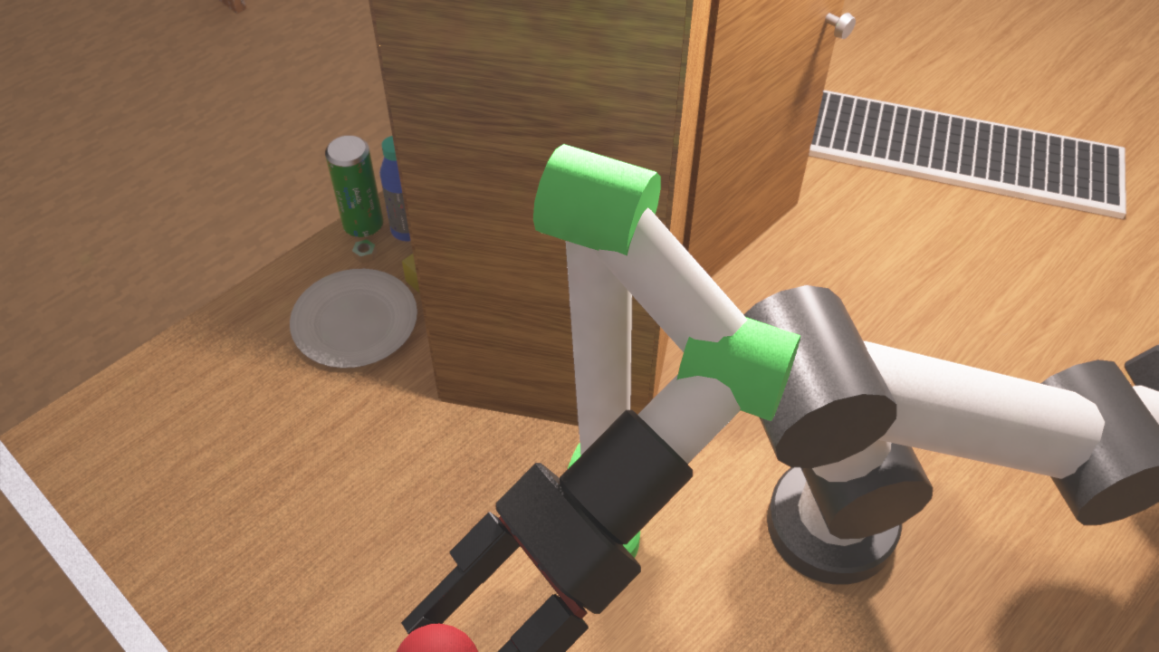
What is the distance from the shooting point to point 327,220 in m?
2.71

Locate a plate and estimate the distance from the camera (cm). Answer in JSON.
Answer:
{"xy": [353, 318], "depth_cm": 131.4}

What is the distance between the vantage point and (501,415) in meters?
1.23

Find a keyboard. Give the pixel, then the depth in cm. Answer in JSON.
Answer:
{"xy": [972, 153], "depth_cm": 147.8}

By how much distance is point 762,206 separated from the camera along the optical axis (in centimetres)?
135.4

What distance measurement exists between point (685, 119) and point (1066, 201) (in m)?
0.76

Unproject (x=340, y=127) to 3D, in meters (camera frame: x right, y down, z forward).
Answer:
(-0.641, -0.534, 2.917)

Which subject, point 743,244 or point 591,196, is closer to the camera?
point 591,196

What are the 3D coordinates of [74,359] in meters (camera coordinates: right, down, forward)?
(-1.135, 0.076, 2.439)

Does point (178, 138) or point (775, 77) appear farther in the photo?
point (178, 138)

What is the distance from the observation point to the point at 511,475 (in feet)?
3.89

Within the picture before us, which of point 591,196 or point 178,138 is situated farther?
point 178,138

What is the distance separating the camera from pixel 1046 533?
1145 millimetres

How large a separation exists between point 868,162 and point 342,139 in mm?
699

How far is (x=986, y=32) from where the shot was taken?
5.475ft

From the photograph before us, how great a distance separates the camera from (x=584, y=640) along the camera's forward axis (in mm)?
1072

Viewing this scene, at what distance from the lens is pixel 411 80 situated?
0.87 metres

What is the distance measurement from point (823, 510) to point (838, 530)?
2.7cm

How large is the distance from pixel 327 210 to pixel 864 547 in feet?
6.37
